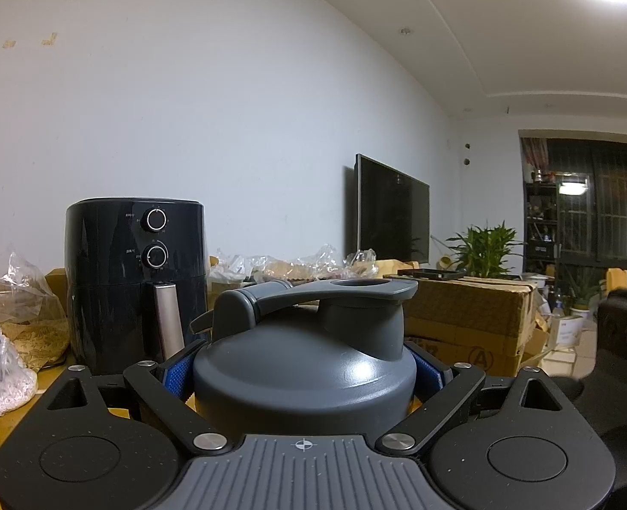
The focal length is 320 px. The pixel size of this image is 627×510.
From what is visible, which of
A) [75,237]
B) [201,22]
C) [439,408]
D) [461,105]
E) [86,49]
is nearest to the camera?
[439,408]

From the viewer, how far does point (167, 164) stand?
877 mm

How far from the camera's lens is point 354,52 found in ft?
5.18

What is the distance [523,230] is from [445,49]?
183.2cm

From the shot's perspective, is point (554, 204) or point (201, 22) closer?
point (201, 22)

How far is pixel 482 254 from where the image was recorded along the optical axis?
5.665 ft

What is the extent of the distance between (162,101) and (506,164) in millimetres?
3029

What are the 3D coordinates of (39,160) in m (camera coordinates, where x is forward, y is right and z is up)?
(0.573, -0.708, 0.262)

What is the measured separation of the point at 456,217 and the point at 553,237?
112.7 centimetres

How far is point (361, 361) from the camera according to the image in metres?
0.10

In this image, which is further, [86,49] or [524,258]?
[524,258]

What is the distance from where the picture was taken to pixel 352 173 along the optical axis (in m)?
1.58

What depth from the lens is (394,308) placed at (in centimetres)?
10.1

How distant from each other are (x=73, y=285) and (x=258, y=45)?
115.3 centimetres

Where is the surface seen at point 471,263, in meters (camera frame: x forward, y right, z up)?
(1.793, 0.974, -0.039)

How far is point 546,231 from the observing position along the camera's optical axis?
262.5 centimetres

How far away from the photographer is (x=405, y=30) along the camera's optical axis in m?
1.62

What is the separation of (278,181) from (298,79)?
1.653ft

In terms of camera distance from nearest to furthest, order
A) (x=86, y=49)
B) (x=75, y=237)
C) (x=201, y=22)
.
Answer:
1. (x=75, y=237)
2. (x=86, y=49)
3. (x=201, y=22)

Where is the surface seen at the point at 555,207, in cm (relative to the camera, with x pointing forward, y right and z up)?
(257.5, 250.2, 53.6)

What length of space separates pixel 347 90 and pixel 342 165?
1.442 feet

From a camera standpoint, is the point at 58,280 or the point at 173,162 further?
the point at 173,162

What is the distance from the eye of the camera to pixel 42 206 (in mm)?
593
